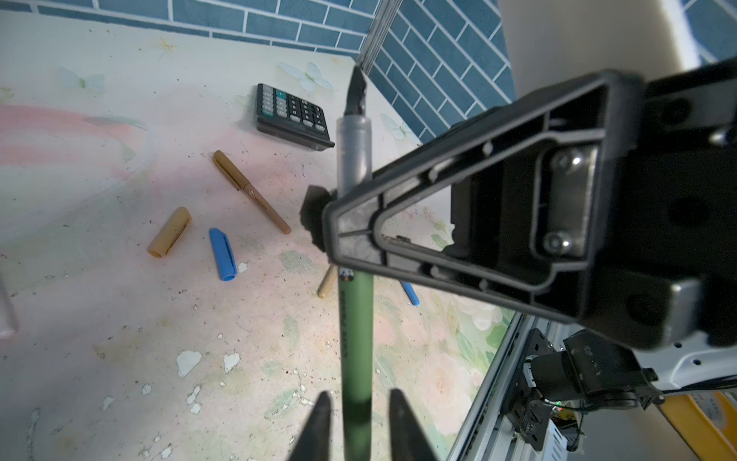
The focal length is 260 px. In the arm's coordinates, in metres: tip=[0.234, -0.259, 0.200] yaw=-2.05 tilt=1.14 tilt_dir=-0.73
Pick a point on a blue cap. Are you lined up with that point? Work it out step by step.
Blue cap: at (221, 245)
Where the gripper would land if it went straight down: (356, 402)
Error right in the picture: about -0.071 m
Error up in the picture: about 0.160 m
Picture right, in the arm's axes = (cos(yaw), sin(yaw)) = (cos(-2.05), sin(-2.05)) = (-0.461, -0.887)
Picture up, in the arm's axes = (-sin(yaw), cos(yaw)) = (0.887, -0.461)
Move = error right * picture right + error up * picture up = -0.071 * (-0.461, -0.887) + 0.160 * (0.887, -0.461) = (0.175, -0.011) m
Goal = tip + move = (0.234, -0.259) + (0.175, -0.011) = (0.409, -0.270) m
Distance to move = sqrt(0.175^2 + (-0.011)^2) = 0.175 m
Lined up (within 0.02 m)? 0.175 >= 0.02, so no
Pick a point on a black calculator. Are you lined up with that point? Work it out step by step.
Black calculator: at (290, 119)
Where the gripper would land if it went straight down: (356, 402)
Error right in the picture: about -0.035 m
Error up in the picture: about 0.397 m
Picture right, in the arm's axes = (cos(yaw), sin(yaw)) = (cos(-2.05), sin(-2.05)) = (-0.461, -0.887)
Picture up, in the arm's axes = (-sin(yaw), cos(yaw)) = (0.887, -0.461)
Move = error right * picture right + error up * picture up = -0.035 * (-0.461, -0.887) + 0.397 * (0.887, -0.461) = (0.368, -0.152) m
Goal = tip + move = (0.234, -0.259) + (0.368, -0.152) = (0.602, -0.411) m
Distance to move = sqrt(0.368^2 + (-0.152)^2) = 0.398 m
Lined up (within 0.02 m)? 0.398 >= 0.02, so no
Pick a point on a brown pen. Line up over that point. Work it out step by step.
Brown pen: at (223, 164)
Where the gripper would land if it went straight down: (356, 402)
Error right in the picture: about -0.099 m
Error up in the picture: about 0.273 m
Picture right, in the arm's axes = (cos(yaw), sin(yaw)) = (cos(-2.05), sin(-2.05)) = (-0.461, -0.887)
Picture up, in the arm's axes = (-sin(yaw), cos(yaw)) = (0.887, -0.461)
Move = error right * picture right + error up * picture up = -0.099 * (-0.461, -0.887) + 0.273 * (0.887, -0.461) = (0.288, -0.038) m
Goal = tip + move = (0.234, -0.259) + (0.288, -0.038) = (0.522, -0.297) m
Distance to move = sqrt(0.288^2 + (-0.038)^2) = 0.290 m
Lined up already (within 0.02 m)? 0.290 >= 0.02, so no
